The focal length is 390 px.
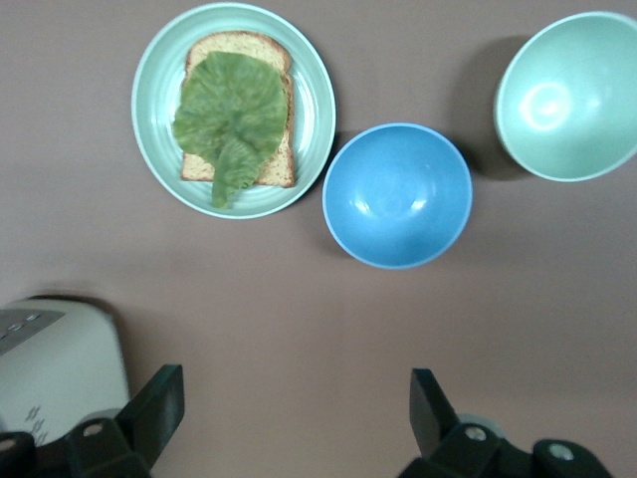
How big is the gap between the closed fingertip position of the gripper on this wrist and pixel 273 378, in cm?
32.6

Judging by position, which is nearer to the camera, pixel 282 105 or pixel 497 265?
pixel 282 105

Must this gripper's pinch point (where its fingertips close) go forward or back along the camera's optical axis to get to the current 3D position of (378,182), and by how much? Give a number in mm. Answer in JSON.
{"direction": "forward", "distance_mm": 229}

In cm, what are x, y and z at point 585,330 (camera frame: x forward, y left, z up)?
(43.0, -29.7, -9.8)

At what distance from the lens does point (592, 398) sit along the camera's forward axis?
1.482 ft

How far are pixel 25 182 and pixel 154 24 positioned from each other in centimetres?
22.6

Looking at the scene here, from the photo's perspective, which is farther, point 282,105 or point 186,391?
point 186,391

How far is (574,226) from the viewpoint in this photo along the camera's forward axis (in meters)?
0.402

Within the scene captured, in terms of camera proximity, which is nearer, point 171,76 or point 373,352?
point 171,76

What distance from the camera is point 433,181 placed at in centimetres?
38.0

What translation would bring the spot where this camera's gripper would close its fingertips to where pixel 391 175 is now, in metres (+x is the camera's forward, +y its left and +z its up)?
(0.227, -0.081, 0.131)

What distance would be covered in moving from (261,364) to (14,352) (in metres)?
0.242

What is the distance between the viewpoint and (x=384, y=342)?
448 mm

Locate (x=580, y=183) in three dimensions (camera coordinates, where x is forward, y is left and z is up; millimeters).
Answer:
(391, -265, 61)

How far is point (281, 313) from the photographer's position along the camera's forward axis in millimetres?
446

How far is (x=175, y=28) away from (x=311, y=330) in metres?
0.339

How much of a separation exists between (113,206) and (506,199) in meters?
0.423

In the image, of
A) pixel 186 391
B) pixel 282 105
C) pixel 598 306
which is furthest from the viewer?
pixel 186 391

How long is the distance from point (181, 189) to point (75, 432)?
0.323 m

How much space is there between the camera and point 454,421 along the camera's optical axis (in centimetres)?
11.5

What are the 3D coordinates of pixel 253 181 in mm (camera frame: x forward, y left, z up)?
(370, 66, 59)

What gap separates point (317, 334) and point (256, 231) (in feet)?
0.455

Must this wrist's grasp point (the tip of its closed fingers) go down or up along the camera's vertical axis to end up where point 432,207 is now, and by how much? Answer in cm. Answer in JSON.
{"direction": "up", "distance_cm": 9.8}

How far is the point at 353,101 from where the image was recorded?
385 millimetres

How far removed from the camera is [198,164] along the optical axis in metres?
0.384

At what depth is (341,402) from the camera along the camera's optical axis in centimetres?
47.3

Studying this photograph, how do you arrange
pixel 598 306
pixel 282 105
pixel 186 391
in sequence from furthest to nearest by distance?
pixel 186 391, pixel 598 306, pixel 282 105
